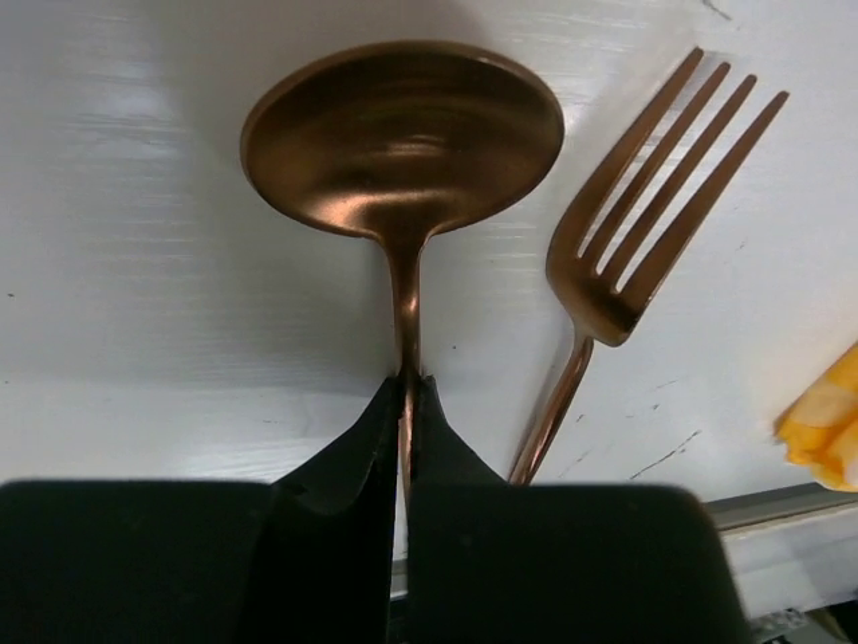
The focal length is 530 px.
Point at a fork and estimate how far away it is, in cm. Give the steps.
Pixel: (606, 309)
Opposite edges: (558, 226), (656, 292)
Size in the image = √((656 - 558)² + (292 - 226)²) = 118 px
Real size ≈ 2.6 cm
Depth = focal length × real size / size in the image = 530 × 2.6 / 118 = 11.7 cm
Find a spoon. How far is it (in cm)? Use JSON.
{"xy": [394, 144], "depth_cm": 8.9}
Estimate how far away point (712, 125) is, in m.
0.106
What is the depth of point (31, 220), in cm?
9.0
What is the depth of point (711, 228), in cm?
13.0
